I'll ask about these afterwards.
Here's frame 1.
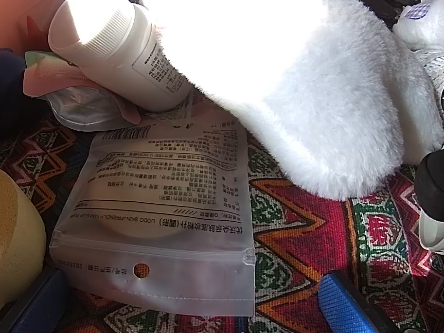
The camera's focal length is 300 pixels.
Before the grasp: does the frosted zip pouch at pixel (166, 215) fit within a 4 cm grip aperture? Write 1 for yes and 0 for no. 0
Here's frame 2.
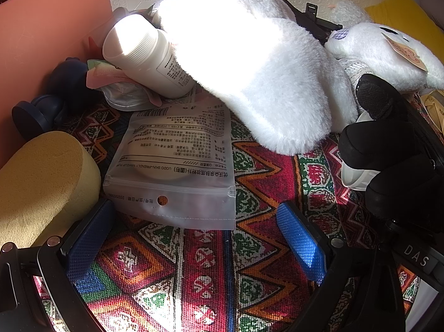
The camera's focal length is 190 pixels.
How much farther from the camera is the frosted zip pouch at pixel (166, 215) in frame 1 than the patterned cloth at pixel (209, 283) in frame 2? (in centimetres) 3.4 cm
